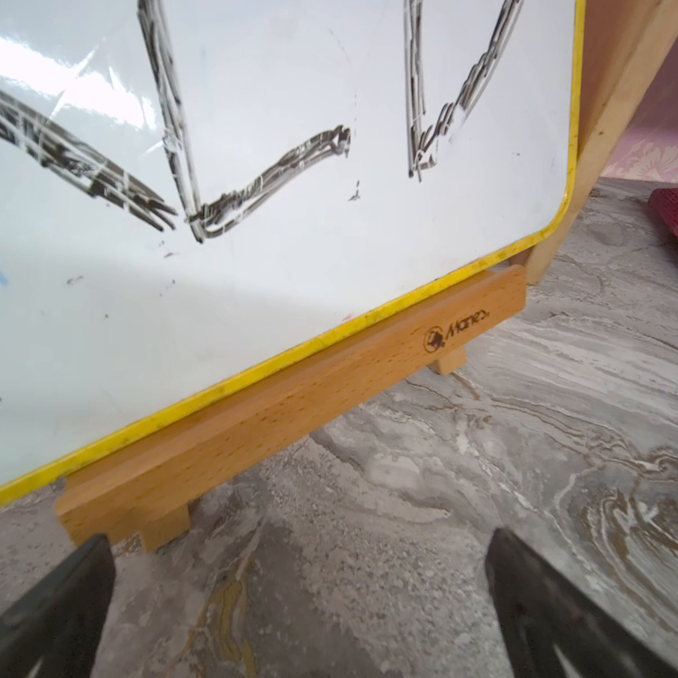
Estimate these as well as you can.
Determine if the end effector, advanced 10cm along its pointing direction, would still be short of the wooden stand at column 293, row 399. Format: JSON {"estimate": false}
